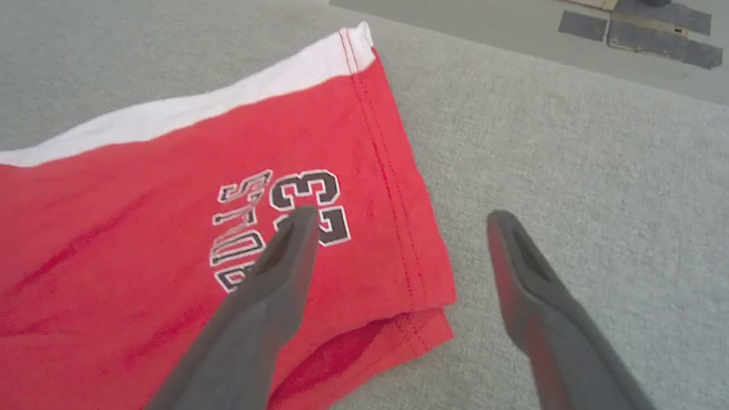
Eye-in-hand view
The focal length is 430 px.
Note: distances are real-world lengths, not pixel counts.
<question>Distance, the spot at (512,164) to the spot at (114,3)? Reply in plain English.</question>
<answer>Measured point to point, the spot at (512,164) and the spot at (114,3) are 11.6 in apart.</answer>
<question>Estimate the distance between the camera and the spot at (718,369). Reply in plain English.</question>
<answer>From the lens, the spot at (718,369) is about 6.4 in away.</answer>
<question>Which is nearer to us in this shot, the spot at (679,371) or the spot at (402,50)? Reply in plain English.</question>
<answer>Of the spot at (679,371) and the spot at (402,50), the one in front from the camera's view is the spot at (679,371).</answer>
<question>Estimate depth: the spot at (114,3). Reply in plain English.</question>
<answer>The spot at (114,3) appears at a camera distance of 11.7 in.</answer>
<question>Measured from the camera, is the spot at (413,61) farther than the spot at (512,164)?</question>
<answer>Yes.</answer>
